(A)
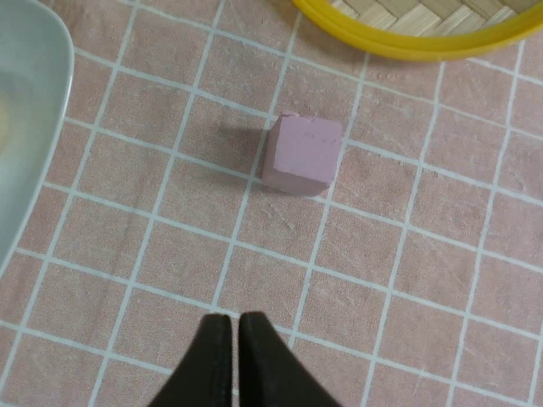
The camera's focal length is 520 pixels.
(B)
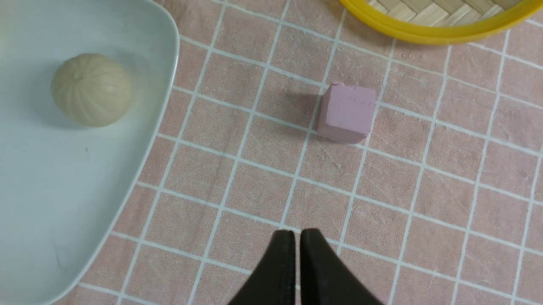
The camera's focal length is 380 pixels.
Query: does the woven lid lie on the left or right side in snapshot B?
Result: right
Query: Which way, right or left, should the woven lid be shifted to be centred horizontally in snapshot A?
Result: left
